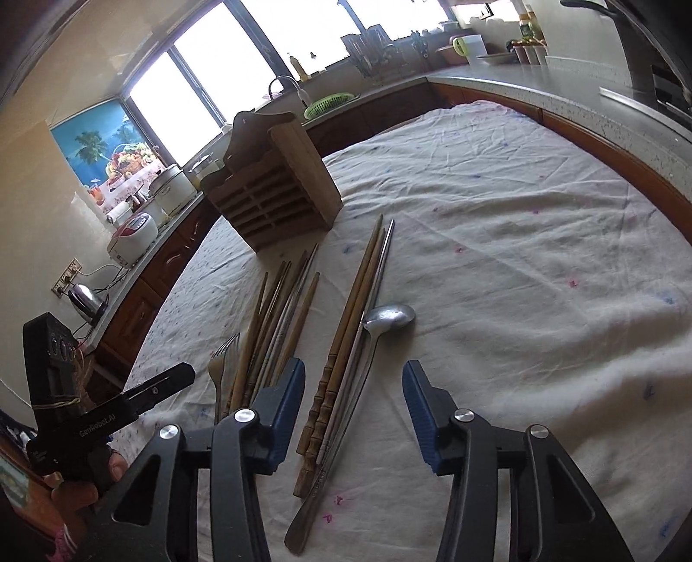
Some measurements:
What's the range from the camera to point (515, 360)?
Answer:
119 millimeters, roughly.
From the camera, how far is point (502, 127)?
Answer:
That's 302 millimeters.
Which is nearer to the camera, would you say: point (485, 323) or point (367, 78)?
Answer:
Point (485, 323), by the look of it.
Which of point (292, 132) and point (237, 87) is the camera farther from?
Answer:
point (237, 87)
From where this photo was taken, how far away is point (451, 182)?
Answer:
Its depth is about 256 millimeters.
